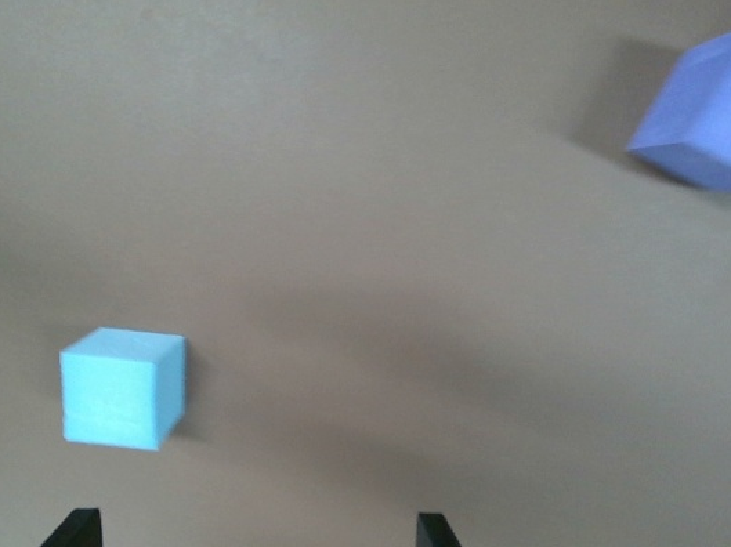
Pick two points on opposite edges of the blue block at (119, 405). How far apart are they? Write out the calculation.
Real span ≈ 7.9 cm
Edges: (115, 447), (127, 330)
Span in pixels = √((127 − 115)² + (447 − 330)²) = 118 px
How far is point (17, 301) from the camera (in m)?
0.382
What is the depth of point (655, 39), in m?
0.306
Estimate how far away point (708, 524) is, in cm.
38.7
